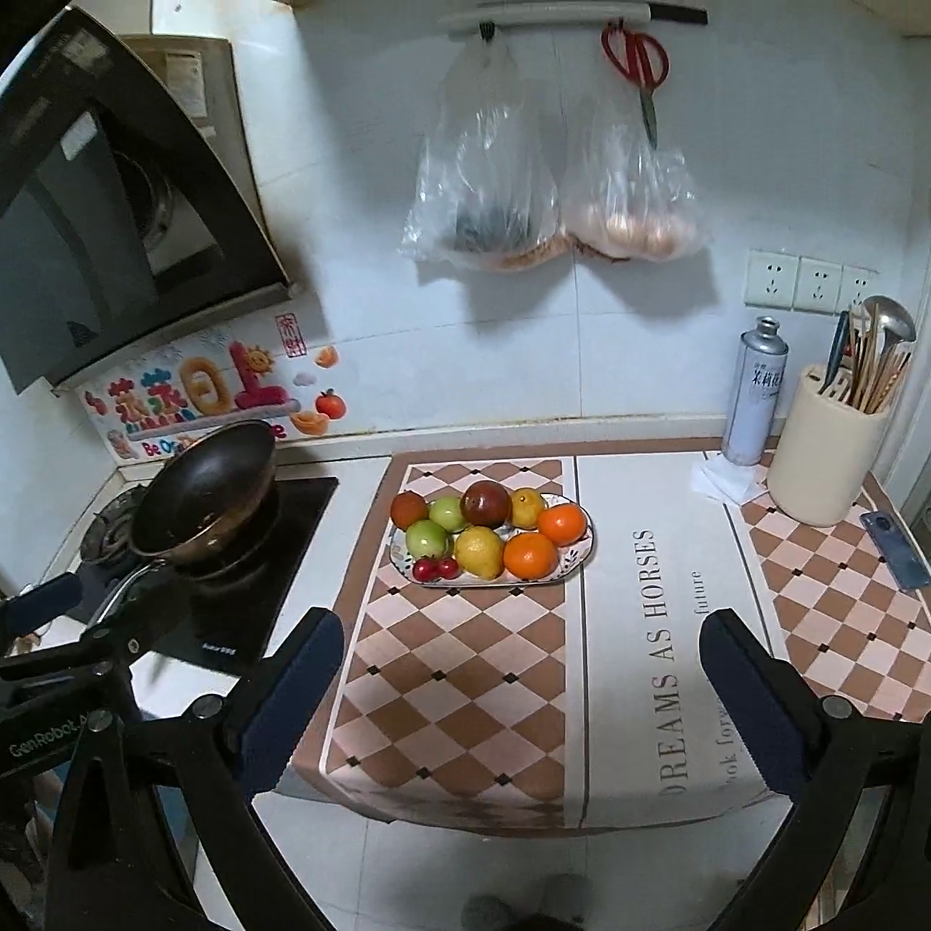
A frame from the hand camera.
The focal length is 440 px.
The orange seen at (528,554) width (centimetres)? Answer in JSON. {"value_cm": 6.7}
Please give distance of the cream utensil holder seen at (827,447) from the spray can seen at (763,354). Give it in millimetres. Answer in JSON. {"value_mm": 164}
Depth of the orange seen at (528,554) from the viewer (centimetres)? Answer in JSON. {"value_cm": 52.6}
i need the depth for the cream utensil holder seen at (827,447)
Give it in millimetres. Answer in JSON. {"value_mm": 483}
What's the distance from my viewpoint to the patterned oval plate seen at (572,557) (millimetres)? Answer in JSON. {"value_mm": 567}
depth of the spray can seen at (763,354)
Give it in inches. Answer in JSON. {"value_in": 21.5}
